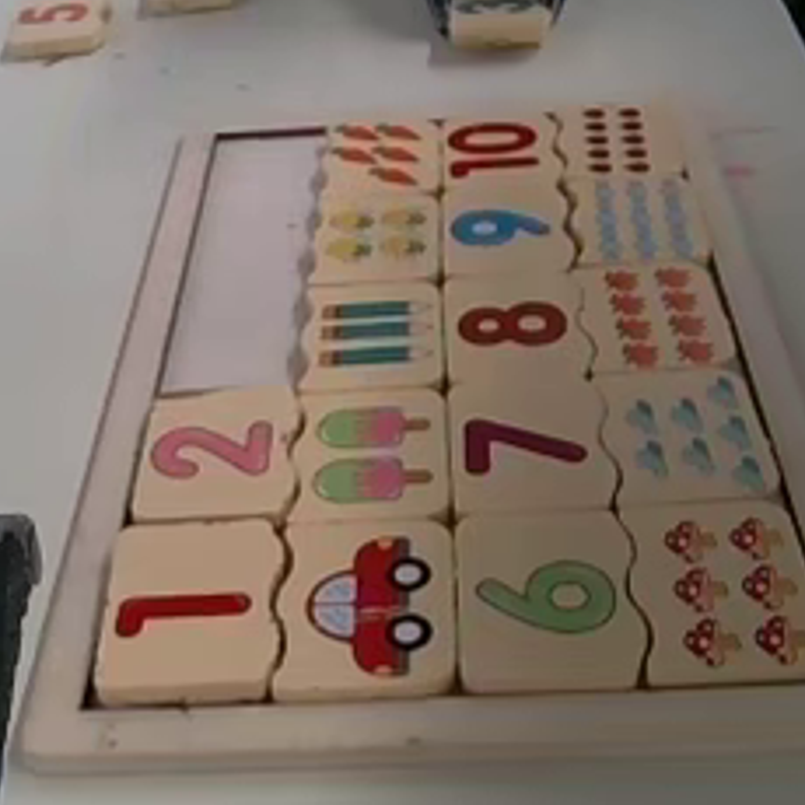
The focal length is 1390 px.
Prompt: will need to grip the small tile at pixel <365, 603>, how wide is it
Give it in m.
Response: 0.03 meters

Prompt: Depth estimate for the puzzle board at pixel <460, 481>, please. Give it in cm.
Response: 24 centimeters

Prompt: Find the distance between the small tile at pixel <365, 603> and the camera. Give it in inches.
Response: 9 inches

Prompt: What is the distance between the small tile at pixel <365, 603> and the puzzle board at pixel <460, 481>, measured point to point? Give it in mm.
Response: 32 millimeters

